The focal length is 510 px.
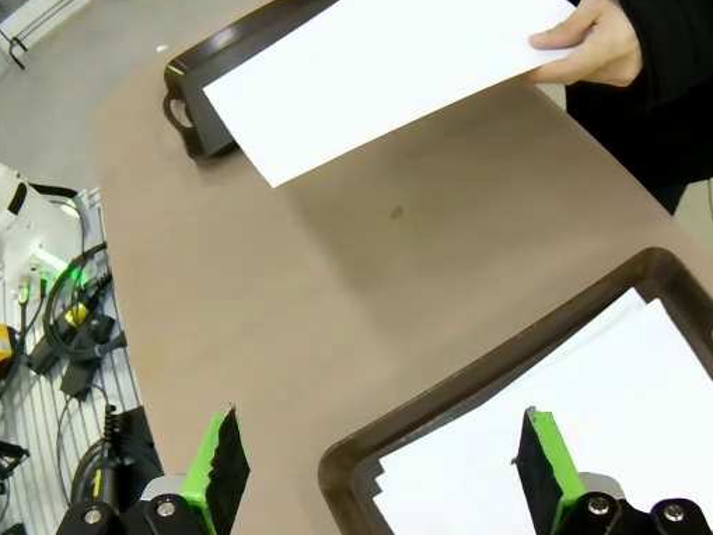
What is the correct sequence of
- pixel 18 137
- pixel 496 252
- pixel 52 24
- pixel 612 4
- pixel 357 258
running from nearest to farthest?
pixel 612 4
pixel 496 252
pixel 357 258
pixel 18 137
pixel 52 24

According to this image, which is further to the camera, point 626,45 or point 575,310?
point 575,310

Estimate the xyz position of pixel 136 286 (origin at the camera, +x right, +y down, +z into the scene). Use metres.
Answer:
(-0.283, 0.024, 0.612)

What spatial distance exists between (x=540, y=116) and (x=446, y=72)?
0.756 feet

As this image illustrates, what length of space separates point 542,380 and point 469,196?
21.4 cm

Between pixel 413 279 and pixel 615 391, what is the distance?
0.225 meters

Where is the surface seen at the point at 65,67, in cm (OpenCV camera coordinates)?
(-208.4, -141.0, 299.5)

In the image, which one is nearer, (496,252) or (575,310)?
(575,310)

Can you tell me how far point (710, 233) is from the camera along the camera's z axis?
4.132 feet

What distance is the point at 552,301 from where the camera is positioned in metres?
0.457

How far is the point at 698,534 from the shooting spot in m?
0.073

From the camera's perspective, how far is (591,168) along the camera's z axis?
1.669ft

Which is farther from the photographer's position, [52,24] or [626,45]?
[52,24]

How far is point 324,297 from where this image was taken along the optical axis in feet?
1.731

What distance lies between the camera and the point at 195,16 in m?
2.712

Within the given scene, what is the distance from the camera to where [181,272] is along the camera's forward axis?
1.966 feet

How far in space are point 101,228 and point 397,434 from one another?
716 millimetres

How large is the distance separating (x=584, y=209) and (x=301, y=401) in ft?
1.144

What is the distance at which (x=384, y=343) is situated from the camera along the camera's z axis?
0.487 metres

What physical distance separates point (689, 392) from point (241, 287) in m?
0.475

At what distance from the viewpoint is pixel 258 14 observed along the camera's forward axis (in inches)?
31.06

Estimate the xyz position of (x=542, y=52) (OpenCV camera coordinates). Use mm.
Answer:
(144, -169, 353)

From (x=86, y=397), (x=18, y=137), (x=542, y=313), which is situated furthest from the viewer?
(x=18, y=137)
